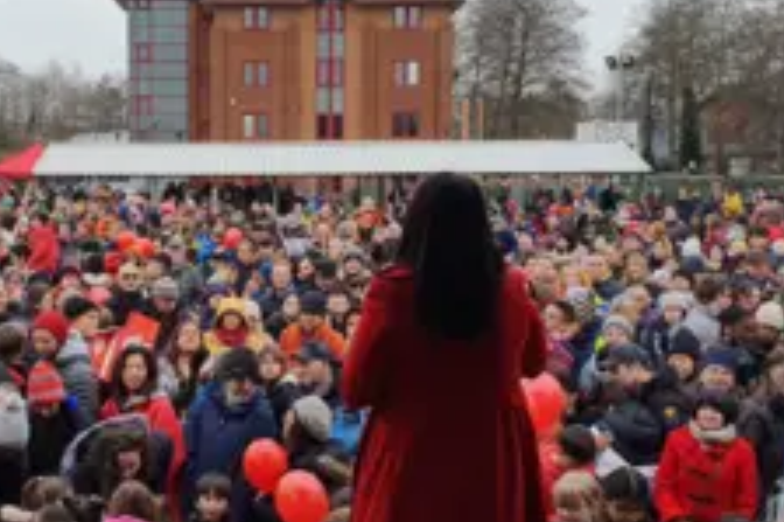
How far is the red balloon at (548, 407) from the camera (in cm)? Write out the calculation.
Edges: (534, 376), (553, 437)
Real span ≈ 33.9 cm
Span in the image = sqrt((553 - 534)^2 + (437 - 376)^2) = 64 px
Focal length ≈ 1250 px
Depth = focal length * real span / span in the image = 1250 * 33.9 / 64 = 662.1 cm
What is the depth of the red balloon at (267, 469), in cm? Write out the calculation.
Edges: (264, 438), (264, 494)
Real span ≈ 27.5 cm
Span in the image = 494 - 438 = 56 px
Depth = focal length * real span / span in the image = 1250 * 27.5 / 56 = 613.8 cm
